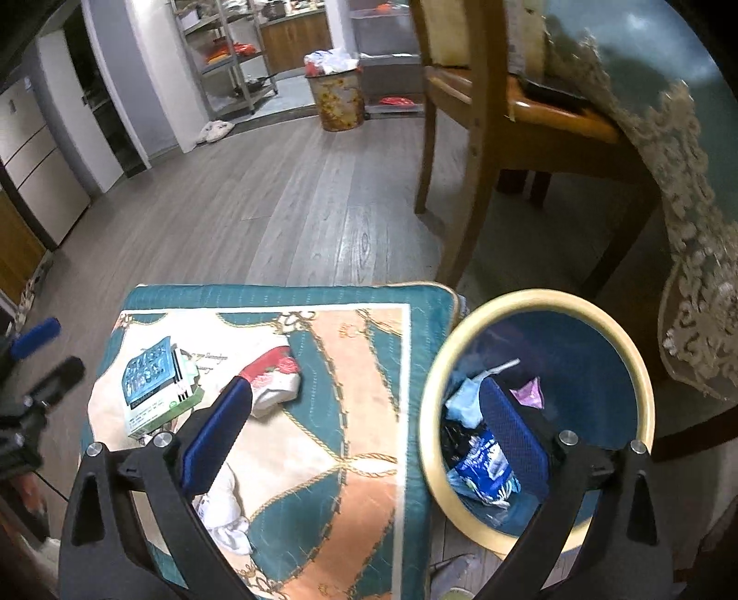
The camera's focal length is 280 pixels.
Locate the chair with one point. (480,139)
Locate the patterned mat with one point. (323,416)
Can you tell how far pixel (346,137) is from the camera? No need to be exact. Say it as you would aloud. One thousand seventy-six millimetres.
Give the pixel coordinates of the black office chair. Not visible.
Point to a blue packet. (485,466)
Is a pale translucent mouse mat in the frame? No.
